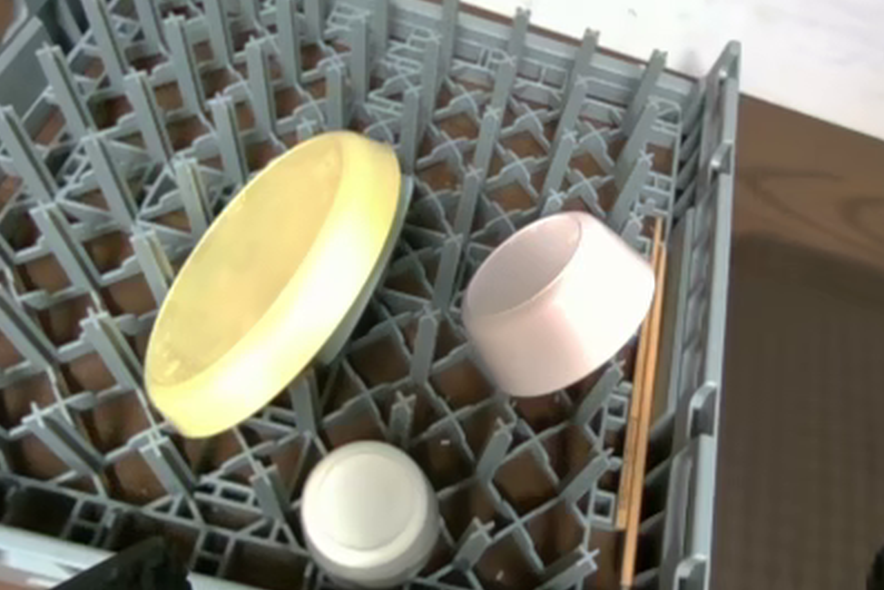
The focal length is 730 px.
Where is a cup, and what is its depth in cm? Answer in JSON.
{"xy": [366, 510], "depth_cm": 32.6}
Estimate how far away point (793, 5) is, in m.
0.59
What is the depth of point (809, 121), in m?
0.67
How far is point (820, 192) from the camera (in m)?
0.63
